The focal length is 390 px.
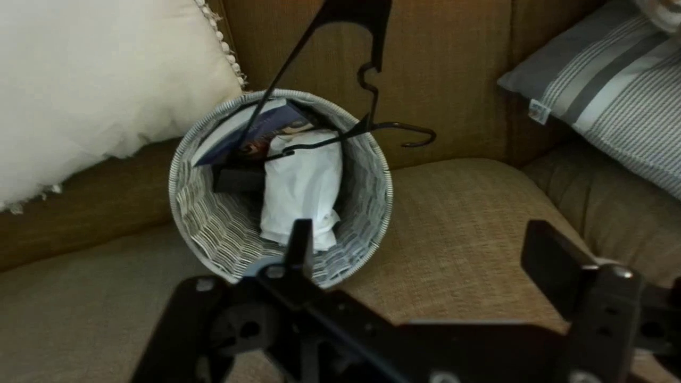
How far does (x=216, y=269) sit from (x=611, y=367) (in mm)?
507

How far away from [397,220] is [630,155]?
1.351 ft

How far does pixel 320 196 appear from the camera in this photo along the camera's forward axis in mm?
582

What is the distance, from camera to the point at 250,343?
114 millimetres

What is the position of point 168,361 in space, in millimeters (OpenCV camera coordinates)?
(-36, 35, 81)

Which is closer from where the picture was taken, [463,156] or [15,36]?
[15,36]

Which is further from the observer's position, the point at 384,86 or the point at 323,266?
the point at 384,86

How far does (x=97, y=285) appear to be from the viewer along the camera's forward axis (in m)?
0.60

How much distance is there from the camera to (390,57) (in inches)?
28.30

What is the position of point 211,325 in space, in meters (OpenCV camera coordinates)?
(-0.032, 0.032, 0.094)

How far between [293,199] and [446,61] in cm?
40.3

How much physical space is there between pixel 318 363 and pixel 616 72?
0.77 meters

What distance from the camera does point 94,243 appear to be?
2.396 ft

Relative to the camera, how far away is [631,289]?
0.11 meters

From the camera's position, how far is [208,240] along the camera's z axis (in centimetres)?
54.2

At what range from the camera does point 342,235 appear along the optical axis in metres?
0.61

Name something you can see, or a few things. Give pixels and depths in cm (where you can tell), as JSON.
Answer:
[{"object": "black hanger", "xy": [359, 10]}, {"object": "white case", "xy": [303, 186], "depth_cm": 59.9}]

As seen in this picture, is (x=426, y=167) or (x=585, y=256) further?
(x=426, y=167)
